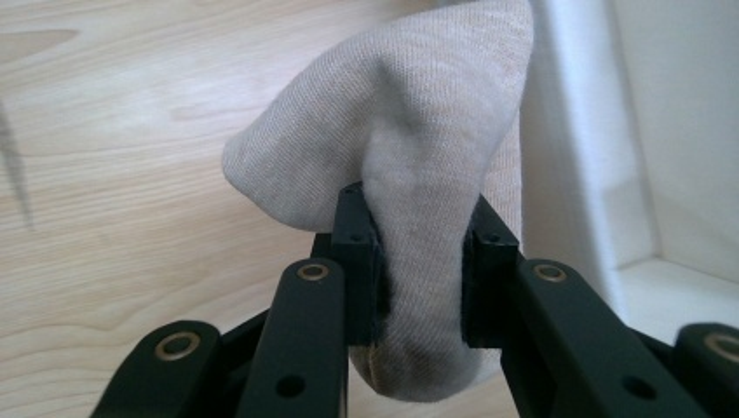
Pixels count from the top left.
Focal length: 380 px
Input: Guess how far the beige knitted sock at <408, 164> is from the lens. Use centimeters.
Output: ~8.5 centimetres.
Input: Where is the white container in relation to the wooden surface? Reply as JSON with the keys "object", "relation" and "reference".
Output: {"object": "white container", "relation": "on the right side of", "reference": "wooden surface"}
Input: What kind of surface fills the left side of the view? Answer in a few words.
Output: Light wood-grain surface
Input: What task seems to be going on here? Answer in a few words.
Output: Picking up or moving a sock
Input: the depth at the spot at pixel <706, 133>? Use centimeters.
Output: ~19.4 centimetres.
